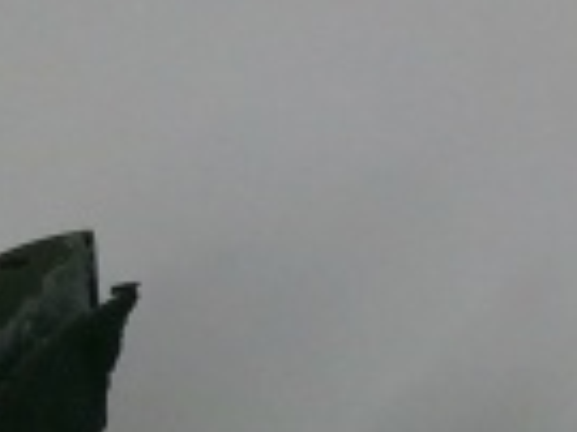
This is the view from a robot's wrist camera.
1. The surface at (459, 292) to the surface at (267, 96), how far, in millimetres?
about 69 millimetres
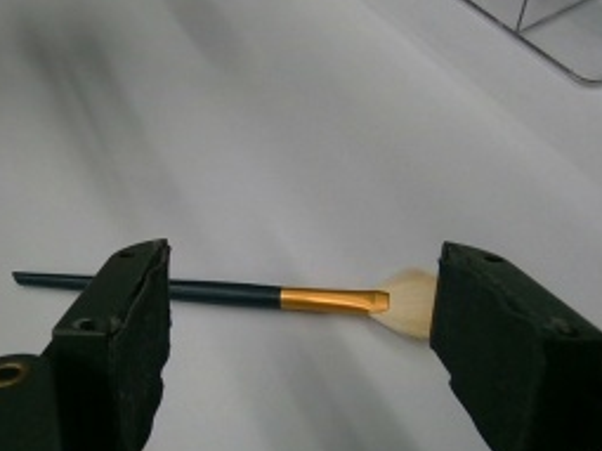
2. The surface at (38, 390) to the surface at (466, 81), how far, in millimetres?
about 211 millimetres
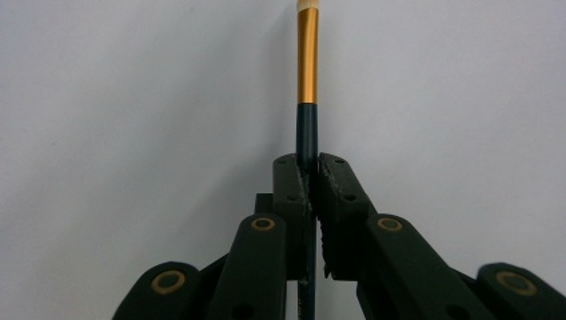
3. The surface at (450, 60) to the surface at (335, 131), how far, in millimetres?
about 59 millimetres
